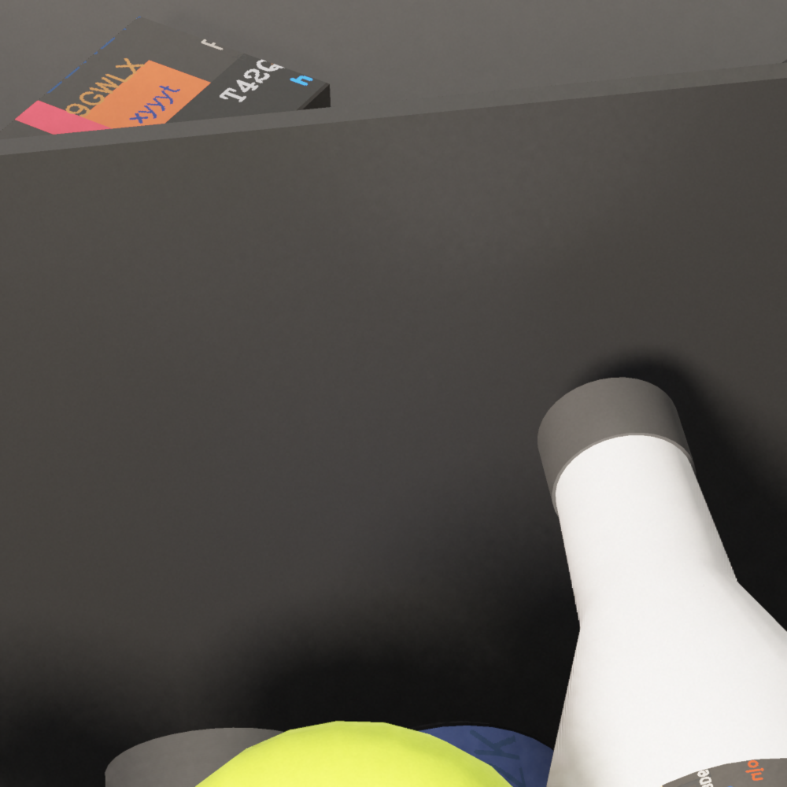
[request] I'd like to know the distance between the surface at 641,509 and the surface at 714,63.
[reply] Best guess: 42.4 centimeters.
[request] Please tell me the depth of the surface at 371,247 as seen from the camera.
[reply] That's 53.4 centimeters.
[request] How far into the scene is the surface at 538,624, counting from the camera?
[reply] It's roughly 61.9 centimeters from the lens.
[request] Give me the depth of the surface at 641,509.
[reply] Close to 50.5 centimeters.
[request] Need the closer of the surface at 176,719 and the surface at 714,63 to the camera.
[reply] Closer: the surface at 176,719
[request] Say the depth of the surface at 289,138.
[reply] It's about 51.3 centimeters away.
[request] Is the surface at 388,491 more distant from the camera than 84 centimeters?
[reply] Nope.
